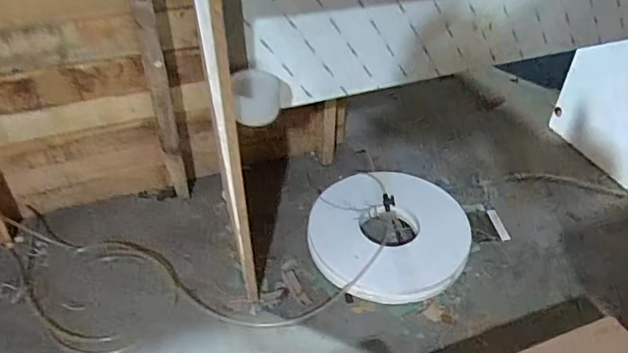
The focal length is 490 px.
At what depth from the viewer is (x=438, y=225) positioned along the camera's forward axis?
136.1 centimetres

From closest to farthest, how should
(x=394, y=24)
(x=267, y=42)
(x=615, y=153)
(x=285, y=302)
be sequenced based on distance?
(x=267, y=42)
(x=394, y=24)
(x=285, y=302)
(x=615, y=153)

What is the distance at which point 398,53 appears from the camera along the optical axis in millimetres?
1101

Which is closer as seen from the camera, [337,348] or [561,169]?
[337,348]

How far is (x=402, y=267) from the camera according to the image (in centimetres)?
125.5

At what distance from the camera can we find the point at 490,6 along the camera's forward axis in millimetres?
1096

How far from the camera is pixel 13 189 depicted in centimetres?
129.8

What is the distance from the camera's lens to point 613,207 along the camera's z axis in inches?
58.14

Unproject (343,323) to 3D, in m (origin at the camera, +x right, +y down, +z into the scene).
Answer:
(0.069, 0.347, 1.159)

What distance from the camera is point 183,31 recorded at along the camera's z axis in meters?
1.165

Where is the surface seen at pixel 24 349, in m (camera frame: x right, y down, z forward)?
(-0.632, 0.378, 1.075)

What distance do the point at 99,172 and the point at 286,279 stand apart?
574 mm

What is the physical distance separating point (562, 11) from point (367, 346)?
0.924m

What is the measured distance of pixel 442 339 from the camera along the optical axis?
112.9 cm

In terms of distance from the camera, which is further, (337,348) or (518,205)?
(518,205)

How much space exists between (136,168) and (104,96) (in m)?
0.225

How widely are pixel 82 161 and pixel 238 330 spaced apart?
0.595 meters

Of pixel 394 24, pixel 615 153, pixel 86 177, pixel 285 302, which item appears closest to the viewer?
pixel 394 24

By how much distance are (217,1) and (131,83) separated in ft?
2.041

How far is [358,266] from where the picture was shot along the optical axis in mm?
1236

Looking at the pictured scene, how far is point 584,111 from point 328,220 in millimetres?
823

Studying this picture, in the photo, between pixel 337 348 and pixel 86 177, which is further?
pixel 86 177

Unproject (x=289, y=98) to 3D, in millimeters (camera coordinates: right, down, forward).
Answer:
(-51, -166, 1046)
